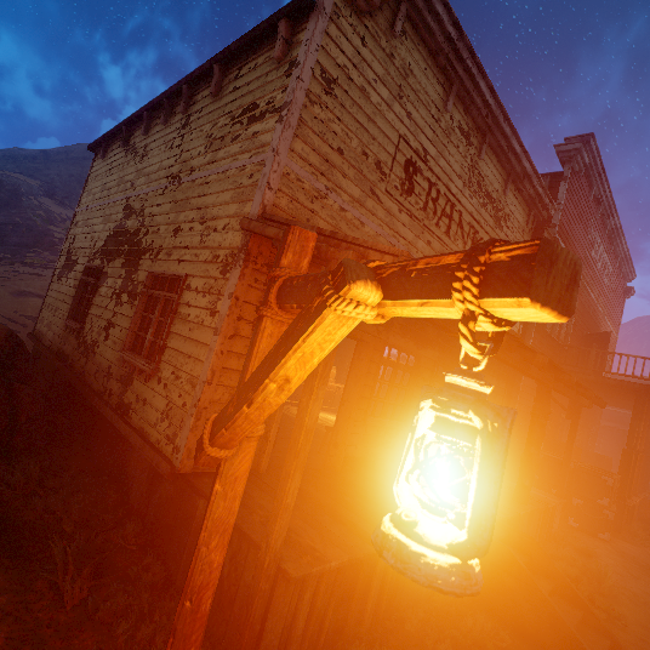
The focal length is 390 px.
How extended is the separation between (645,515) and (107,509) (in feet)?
64.0

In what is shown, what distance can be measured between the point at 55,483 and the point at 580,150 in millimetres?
16947

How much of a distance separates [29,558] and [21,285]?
20.2 m

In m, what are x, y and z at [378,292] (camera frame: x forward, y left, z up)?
(1.18, -0.16, 0.10)

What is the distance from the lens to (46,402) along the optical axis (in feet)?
22.6

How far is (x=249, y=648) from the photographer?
3086 millimetres

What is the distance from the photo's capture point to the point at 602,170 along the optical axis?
15.8 meters

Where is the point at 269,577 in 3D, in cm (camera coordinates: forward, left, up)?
(314, 45, -202)

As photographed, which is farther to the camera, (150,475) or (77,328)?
(77,328)

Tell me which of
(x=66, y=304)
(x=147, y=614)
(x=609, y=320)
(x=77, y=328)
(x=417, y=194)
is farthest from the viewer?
(x=609, y=320)

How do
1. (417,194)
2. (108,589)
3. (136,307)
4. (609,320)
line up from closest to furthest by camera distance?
(108,589) → (136,307) → (417,194) → (609,320)

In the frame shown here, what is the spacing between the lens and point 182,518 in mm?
4180

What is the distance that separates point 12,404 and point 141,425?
7.85ft

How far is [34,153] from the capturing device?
142ft

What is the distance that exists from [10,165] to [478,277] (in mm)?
55602

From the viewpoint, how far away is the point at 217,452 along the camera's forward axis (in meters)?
1.91

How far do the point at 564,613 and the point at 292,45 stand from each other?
8604 mm

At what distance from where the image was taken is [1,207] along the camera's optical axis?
28978 millimetres

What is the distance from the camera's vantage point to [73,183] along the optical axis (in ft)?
136

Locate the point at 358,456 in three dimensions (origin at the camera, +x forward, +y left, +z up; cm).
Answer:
(699, -57, -232)

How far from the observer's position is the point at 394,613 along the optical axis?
4693 mm

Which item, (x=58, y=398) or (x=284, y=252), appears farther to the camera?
(x=58, y=398)

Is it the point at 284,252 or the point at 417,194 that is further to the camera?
the point at 417,194
